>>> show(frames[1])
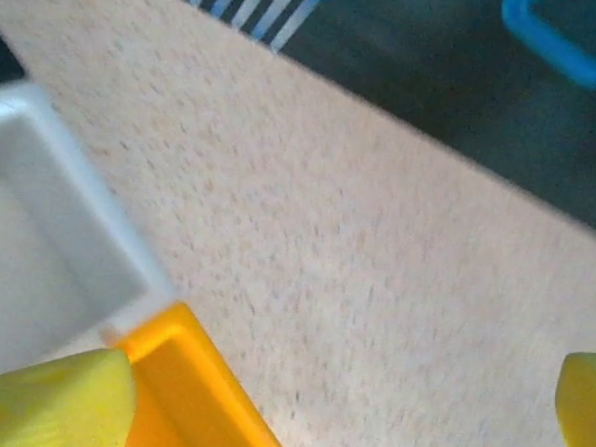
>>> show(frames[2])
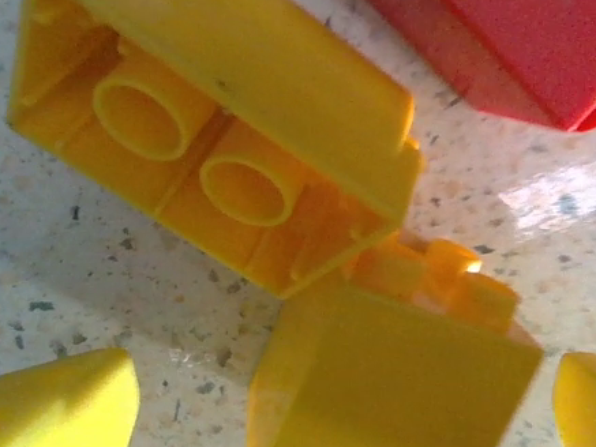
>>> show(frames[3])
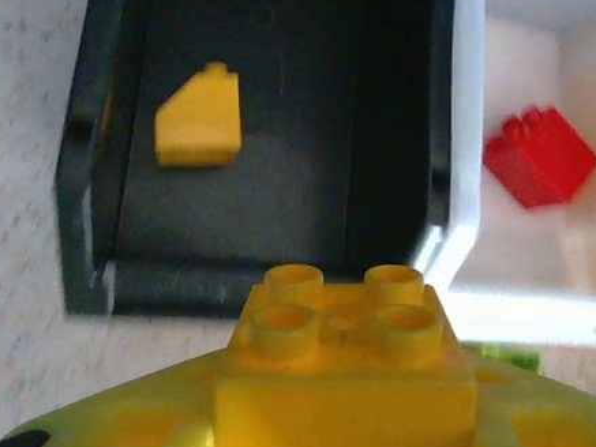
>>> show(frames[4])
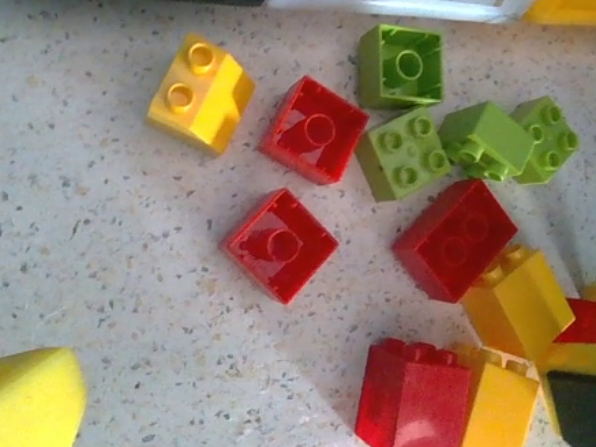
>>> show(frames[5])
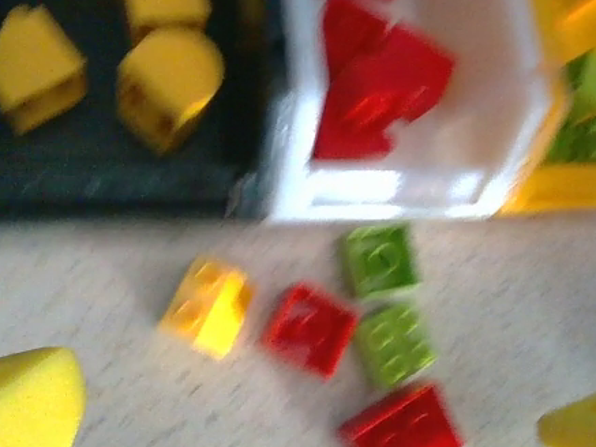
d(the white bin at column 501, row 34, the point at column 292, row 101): 121mm.
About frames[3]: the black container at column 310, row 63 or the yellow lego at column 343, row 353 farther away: The black container.
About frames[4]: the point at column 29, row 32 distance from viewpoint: 193mm.
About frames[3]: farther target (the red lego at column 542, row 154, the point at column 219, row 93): The red lego at column 542, row 154.
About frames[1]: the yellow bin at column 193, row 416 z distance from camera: 272mm.
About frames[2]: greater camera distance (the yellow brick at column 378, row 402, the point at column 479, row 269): The point at column 479, row 269.
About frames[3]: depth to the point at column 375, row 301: 83mm.
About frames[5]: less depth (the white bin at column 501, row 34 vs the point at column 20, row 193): The point at column 20, row 193.
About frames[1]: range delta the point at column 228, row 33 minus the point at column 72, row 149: 183mm.
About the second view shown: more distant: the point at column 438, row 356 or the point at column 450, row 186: The point at column 450, row 186.
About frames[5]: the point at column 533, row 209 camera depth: 272mm.
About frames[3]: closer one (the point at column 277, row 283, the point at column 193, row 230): The point at column 277, row 283.
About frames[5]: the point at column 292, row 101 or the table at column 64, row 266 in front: The point at column 292, row 101.
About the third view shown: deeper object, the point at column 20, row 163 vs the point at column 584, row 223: The point at column 584, row 223.
